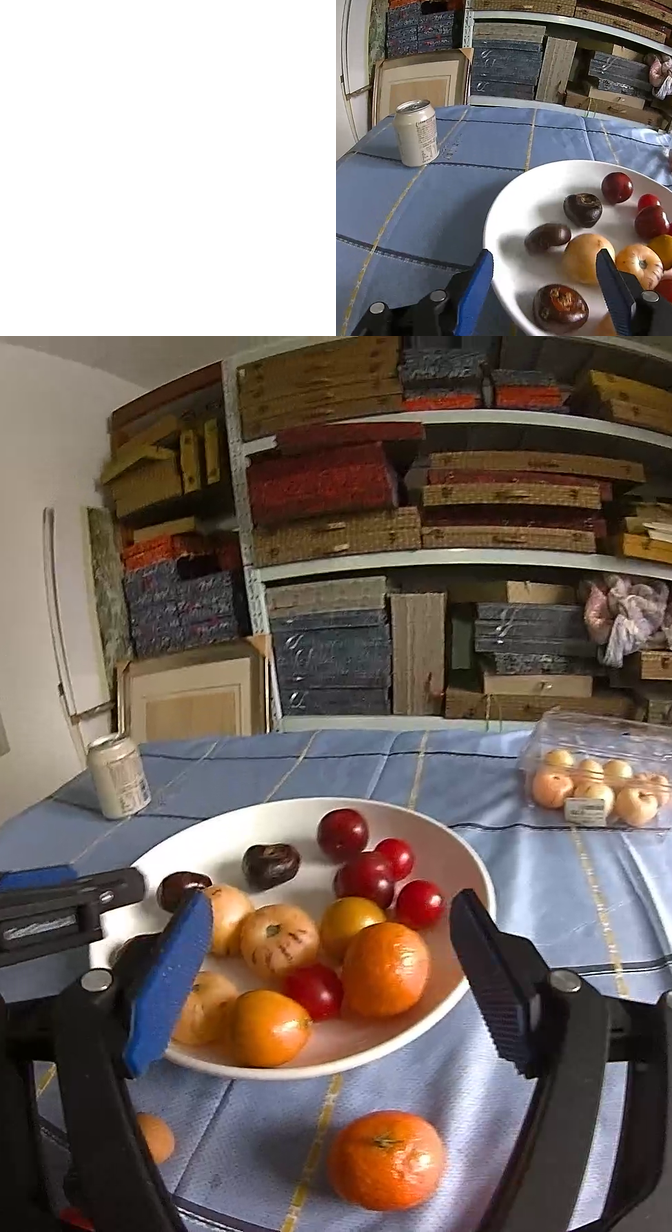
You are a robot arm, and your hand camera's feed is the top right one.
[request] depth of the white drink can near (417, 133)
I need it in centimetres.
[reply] 28.8 cm.
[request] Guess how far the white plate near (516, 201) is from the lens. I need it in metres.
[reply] The camera is 0.225 m from the white plate near (516, 201).
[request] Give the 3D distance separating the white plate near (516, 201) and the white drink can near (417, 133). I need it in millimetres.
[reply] The distance is about 171 mm.
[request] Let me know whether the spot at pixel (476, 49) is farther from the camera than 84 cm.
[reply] yes
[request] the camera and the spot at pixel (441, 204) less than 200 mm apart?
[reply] no
